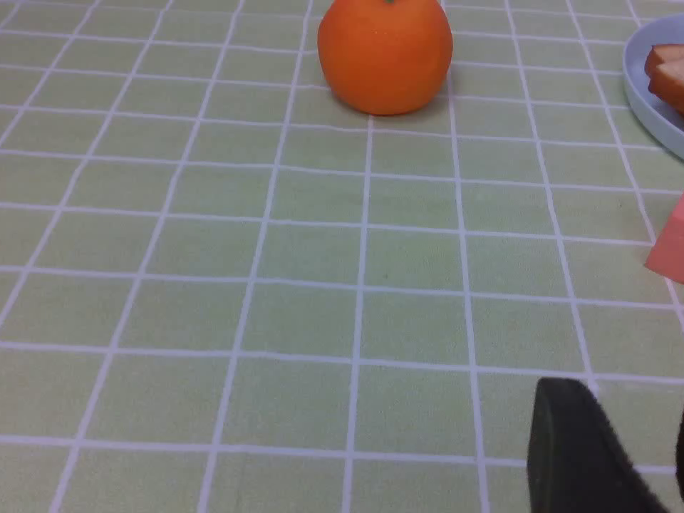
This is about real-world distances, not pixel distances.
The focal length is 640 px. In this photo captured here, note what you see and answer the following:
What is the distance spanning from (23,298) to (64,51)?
196 millimetres

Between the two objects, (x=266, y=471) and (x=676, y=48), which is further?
(x=676, y=48)

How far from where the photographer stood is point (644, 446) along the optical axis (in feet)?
0.768

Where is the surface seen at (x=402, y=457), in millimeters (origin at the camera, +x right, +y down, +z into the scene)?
(22, 72, 230)

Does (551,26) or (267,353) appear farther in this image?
(551,26)

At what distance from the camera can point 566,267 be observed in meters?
0.295

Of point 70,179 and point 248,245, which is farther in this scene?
point 70,179

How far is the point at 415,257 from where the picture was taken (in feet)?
0.975

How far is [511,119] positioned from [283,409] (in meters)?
0.226

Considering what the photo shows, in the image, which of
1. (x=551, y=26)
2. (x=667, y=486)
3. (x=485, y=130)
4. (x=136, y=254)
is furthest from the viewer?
(x=551, y=26)

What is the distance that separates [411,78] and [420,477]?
212 mm

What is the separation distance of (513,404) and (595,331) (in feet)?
0.181

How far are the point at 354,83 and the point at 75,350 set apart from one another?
19.5 centimetres

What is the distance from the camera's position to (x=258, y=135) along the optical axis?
0.357 m

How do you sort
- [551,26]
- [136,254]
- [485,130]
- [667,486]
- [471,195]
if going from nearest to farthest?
[667,486] → [136,254] → [471,195] → [485,130] → [551,26]

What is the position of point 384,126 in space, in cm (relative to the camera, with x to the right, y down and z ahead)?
(2.4, -7.4, 36.6)

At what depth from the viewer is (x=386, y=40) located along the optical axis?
0.337 m

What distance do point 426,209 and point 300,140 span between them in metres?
0.084

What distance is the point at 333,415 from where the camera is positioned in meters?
0.241

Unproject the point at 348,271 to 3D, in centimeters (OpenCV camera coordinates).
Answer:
(0.3, 0.7, 29.0)

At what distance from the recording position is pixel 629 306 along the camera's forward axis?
0.279m

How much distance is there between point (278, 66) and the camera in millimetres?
405

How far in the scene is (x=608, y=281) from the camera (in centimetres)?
28.9
